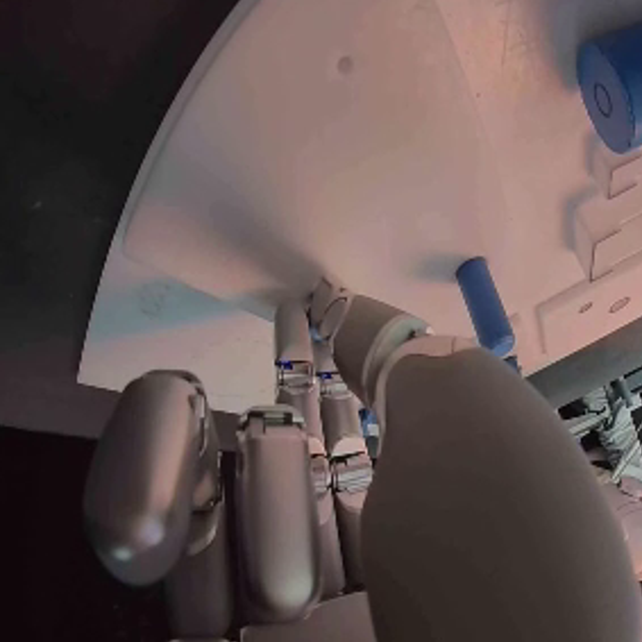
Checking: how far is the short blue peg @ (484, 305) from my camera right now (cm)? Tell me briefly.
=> 12.3 cm.
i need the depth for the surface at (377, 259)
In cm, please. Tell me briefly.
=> Roughly 13.5 cm.
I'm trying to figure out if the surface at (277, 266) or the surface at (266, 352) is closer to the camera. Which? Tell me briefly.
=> It's the surface at (277, 266).
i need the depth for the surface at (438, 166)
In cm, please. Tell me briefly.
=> Approximately 10.7 cm.
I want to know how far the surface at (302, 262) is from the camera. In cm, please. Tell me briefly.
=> 12.9 cm from the camera.
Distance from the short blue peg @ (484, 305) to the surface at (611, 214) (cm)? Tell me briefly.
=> Around 8.2 cm, point to point.
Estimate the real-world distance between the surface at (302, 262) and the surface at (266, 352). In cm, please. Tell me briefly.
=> My estimate is 7.8 cm.
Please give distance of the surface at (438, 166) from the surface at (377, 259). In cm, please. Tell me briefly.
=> Estimated: 4.2 cm.
